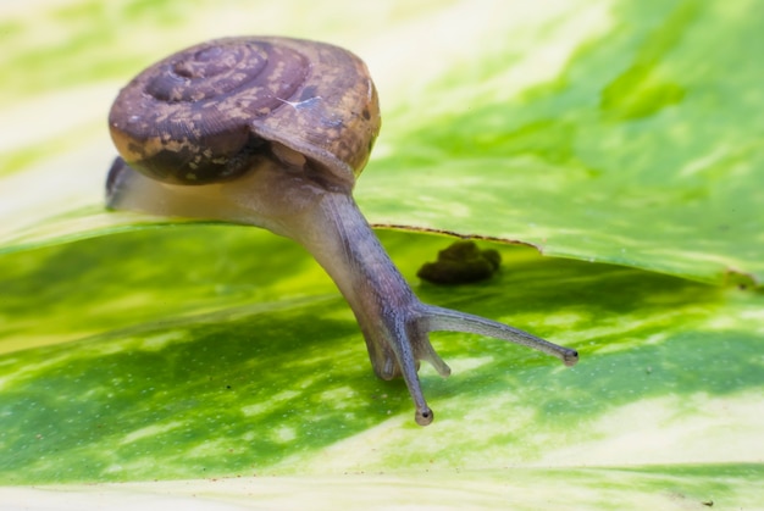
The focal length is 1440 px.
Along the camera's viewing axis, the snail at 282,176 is 3.7 in out.
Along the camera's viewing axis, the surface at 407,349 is 3.2 in out.
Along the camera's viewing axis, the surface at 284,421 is 3.1 in out.
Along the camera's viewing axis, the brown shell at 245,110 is 3.6 in out.
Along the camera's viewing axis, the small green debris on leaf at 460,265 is 3.8 in out.
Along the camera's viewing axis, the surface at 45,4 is 4.8 in out.
